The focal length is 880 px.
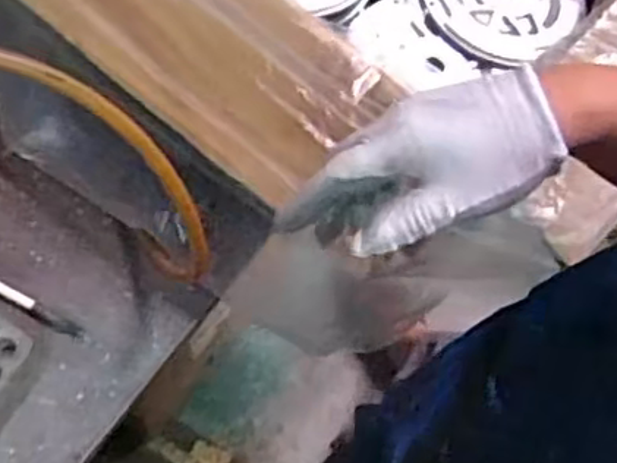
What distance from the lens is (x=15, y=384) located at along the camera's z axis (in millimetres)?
687

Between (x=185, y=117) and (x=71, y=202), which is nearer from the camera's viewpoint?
(x=185, y=117)

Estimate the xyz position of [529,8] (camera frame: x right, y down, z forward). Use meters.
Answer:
(0.175, -0.177, 0.697)

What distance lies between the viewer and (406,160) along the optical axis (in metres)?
0.45

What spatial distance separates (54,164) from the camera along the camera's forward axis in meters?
0.73

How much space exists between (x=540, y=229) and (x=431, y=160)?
0.19 metres

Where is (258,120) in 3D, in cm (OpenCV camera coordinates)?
(-3.5, -7.9, 61.7)

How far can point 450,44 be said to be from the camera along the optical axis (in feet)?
2.21

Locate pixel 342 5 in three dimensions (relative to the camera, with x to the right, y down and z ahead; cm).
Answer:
(2.5, -17.3, 66.3)

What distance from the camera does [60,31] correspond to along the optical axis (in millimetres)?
667

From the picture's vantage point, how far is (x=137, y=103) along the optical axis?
25.91 inches

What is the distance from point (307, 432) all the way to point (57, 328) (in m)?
0.66

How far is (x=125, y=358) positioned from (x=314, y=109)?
0.26 metres

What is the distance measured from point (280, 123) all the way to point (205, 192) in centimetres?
8.1

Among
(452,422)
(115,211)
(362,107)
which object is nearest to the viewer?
(452,422)

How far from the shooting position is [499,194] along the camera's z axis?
43.7 centimetres

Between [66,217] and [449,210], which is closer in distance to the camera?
[449,210]

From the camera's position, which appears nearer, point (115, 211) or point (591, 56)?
point (591, 56)

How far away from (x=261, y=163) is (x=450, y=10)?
19.6cm

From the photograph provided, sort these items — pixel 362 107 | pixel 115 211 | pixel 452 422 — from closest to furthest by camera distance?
pixel 452 422
pixel 362 107
pixel 115 211

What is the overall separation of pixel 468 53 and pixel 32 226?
0.39 m

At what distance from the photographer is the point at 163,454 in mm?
1154

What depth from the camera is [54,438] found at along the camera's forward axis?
2.207 feet
